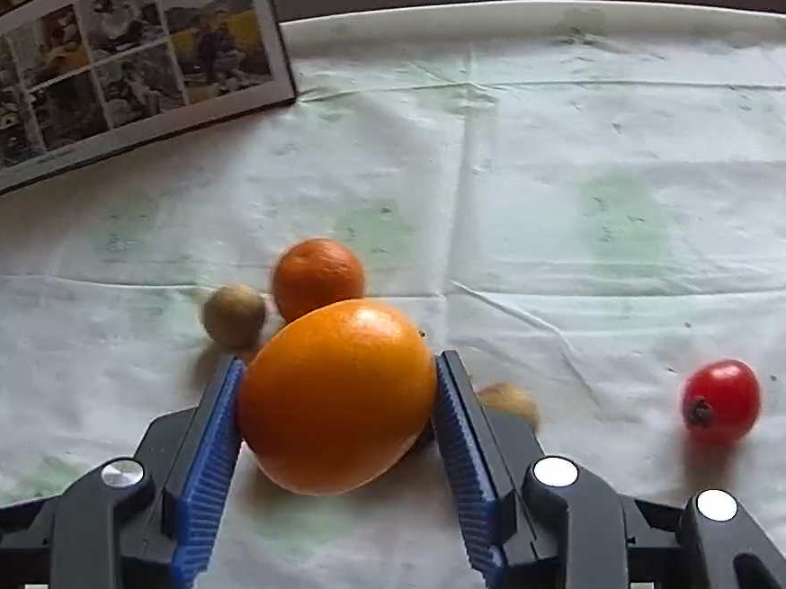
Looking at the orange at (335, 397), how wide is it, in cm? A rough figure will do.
I'd say 4 cm.
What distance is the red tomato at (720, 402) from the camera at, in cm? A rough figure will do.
I'd estimate 13 cm.
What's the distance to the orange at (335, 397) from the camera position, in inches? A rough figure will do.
I'd say 4 in.
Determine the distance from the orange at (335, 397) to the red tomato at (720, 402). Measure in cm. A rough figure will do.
approx 12 cm
